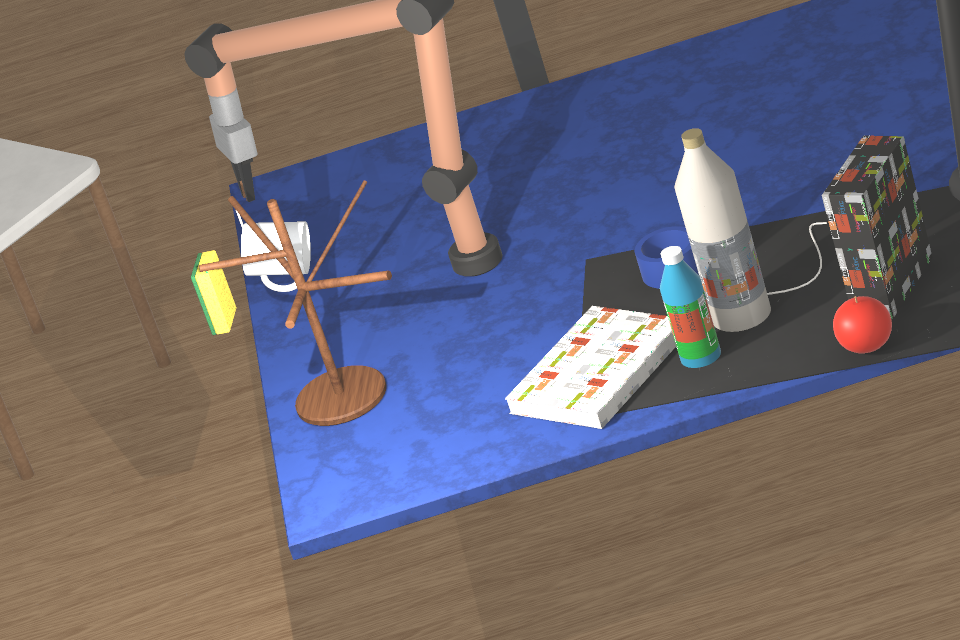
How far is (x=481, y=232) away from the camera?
5.074 meters

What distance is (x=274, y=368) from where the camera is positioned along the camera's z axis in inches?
197.52

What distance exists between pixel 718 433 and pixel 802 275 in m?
0.885

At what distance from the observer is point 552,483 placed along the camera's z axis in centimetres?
567.8

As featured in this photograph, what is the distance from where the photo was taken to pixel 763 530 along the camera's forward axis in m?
5.396

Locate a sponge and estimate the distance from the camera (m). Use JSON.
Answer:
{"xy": [213, 294], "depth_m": 4.756}

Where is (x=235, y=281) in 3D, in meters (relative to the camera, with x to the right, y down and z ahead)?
(-0.492, -0.077, 6.581)

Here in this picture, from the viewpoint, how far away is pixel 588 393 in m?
4.665

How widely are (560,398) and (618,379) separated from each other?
0.286ft

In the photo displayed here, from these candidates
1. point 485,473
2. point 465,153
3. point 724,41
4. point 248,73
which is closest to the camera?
point 485,473

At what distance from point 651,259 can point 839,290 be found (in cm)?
29.7

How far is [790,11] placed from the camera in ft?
18.157

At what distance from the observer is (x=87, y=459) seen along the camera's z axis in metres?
6.165

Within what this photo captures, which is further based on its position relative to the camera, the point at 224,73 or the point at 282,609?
the point at 282,609

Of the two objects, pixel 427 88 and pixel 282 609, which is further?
pixel 282 609

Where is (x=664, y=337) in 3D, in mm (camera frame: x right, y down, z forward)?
(267, 25, 4734)

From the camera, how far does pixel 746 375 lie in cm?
464.3

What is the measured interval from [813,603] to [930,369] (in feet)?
2.081
